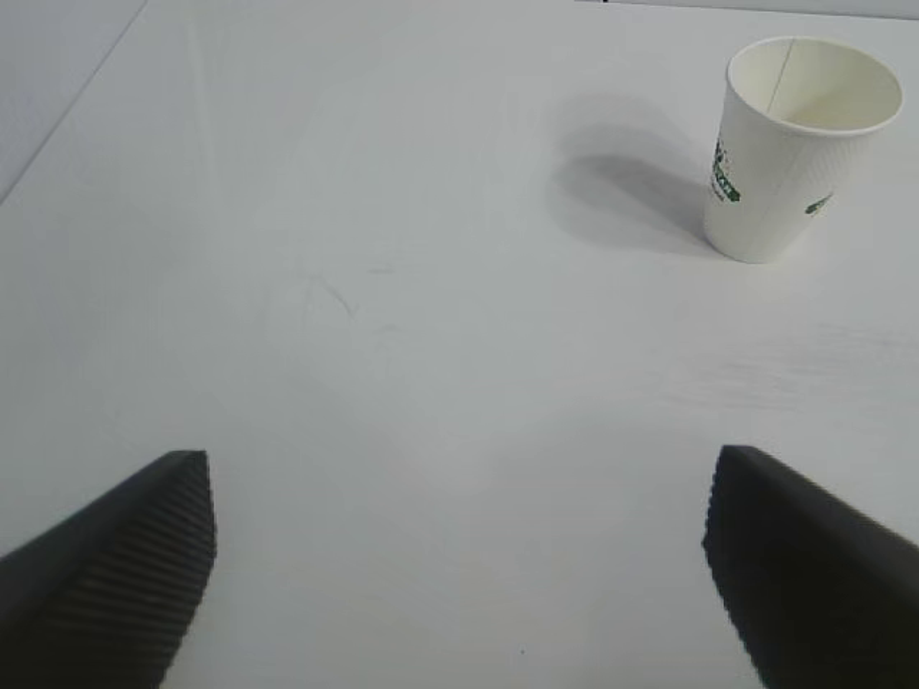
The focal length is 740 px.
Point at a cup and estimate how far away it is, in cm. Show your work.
Position in the image: (794, 142)
Endpoints: (724, 96), (836, 185)
Size in the image = √((836 − 724)² + (185 − 96)²) = 143 px
Physical size ≈ 7.7 cm
Distance = focal length × physical size / size in the image = 740 × 7.7 / 143 = 39.8 cm
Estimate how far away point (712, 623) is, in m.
0.350
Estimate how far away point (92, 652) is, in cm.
8.7
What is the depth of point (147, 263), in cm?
48.7
